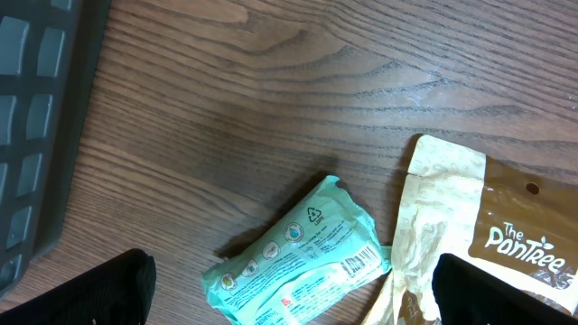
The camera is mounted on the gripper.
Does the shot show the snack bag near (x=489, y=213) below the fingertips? No.
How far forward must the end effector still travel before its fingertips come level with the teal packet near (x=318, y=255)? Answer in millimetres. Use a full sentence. The forward distance from the fingertips along the approach axis to the teal packet near (x=318, y=255) is 75 mm.
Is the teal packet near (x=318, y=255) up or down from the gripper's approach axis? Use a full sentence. To aim directly at the teal packet near (x=318, y=255), the end effector must shift, in its own frame, down.
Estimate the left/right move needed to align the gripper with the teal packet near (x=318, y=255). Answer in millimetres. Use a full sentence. Taken left-right from the claw, the teal packet near (x=318, y=255) is located 19 mm right.
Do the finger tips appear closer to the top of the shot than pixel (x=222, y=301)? Yes.
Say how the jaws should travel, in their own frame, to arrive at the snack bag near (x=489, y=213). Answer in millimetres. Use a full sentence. The hand-frame displacement from the fingertips to the snack bag near (x=489, y=213) is 118 mm right, 30 mm down and 70 mm forward.
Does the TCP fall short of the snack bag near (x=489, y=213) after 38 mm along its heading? yes
